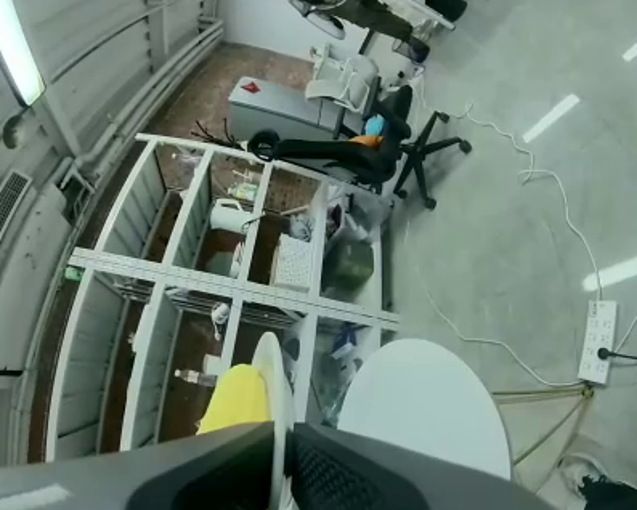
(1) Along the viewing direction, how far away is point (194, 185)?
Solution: 1.38m
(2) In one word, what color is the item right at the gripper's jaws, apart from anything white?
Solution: Yellow
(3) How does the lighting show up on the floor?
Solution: Bright overhead lights leave white streaks of reflection on the shiny grey-green floor.
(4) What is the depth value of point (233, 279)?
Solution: 1.21m
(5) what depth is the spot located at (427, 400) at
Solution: 0.36m
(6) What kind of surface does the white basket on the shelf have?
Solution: perforated with small holes
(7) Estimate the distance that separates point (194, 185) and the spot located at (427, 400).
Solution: 1.55m
